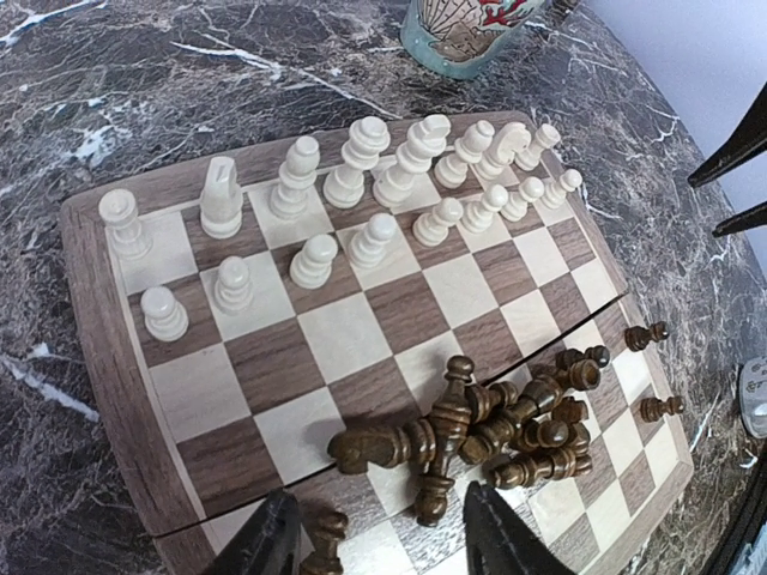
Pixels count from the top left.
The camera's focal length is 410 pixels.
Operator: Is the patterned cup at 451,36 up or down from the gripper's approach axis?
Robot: up
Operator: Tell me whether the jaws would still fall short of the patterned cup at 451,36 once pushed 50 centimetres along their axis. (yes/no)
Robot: no
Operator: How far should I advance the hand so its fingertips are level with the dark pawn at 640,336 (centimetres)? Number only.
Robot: 11.9
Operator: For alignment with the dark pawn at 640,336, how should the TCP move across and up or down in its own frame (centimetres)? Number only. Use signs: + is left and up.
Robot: -15.7, -2.4
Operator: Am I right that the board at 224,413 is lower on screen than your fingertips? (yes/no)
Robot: no
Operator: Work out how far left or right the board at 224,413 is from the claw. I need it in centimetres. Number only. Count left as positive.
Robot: +5.6
